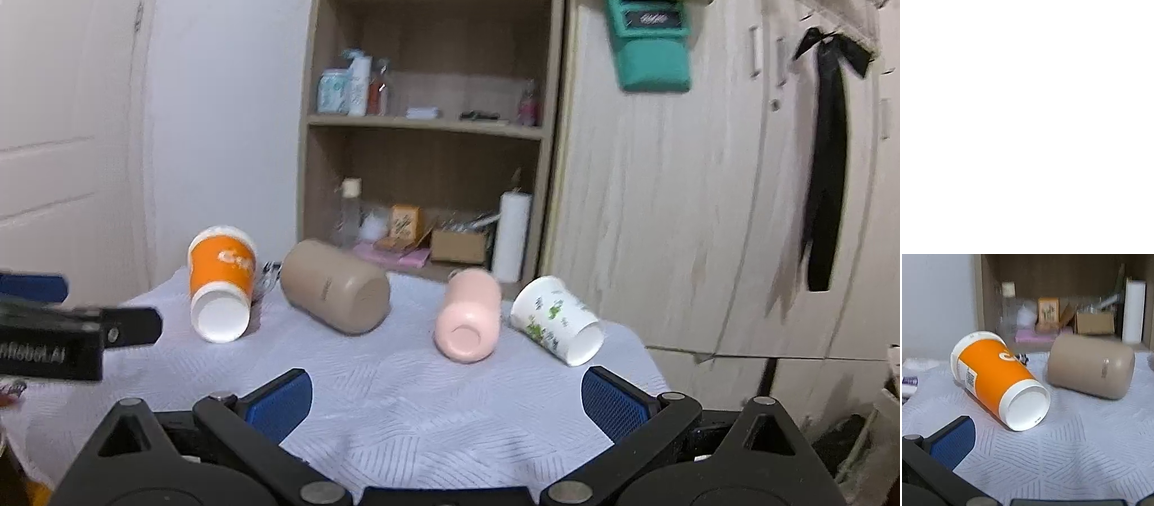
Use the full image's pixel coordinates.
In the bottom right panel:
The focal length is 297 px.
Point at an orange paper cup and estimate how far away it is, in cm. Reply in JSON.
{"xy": [999, 380], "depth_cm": 31.9}
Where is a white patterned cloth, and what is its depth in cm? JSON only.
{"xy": [1083, 454], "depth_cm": 28.4}
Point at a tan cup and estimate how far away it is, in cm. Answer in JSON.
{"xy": [1089, 366], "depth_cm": 37.1}
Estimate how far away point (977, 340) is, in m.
0.377
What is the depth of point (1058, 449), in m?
0.294
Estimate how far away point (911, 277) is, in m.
1.047
